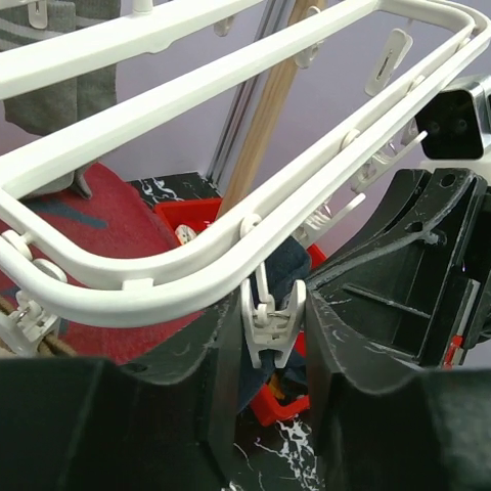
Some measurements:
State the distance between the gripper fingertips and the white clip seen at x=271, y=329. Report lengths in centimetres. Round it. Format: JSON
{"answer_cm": 1}

